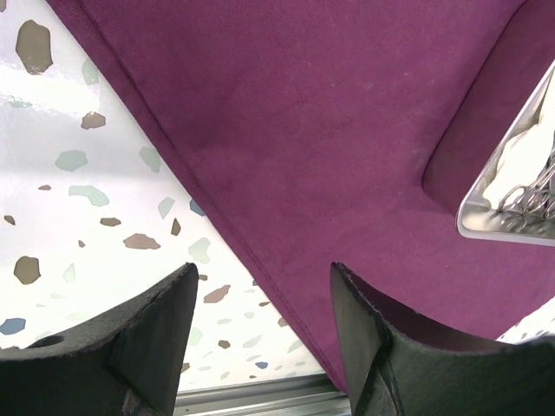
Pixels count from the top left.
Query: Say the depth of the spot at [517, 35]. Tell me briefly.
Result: Approximately 7.9 in.
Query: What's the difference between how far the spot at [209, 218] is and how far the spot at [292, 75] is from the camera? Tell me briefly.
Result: Just about 1.2 in.
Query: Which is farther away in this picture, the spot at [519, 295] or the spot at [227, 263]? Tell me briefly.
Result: Looks like the spot at [519, 295].
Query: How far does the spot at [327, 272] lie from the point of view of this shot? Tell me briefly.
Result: It's about 10.9 in away.
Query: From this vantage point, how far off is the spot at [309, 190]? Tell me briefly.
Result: 8.8 in, roughly.
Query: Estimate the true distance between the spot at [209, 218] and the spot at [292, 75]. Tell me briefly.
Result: They're about 3.8 in apart.
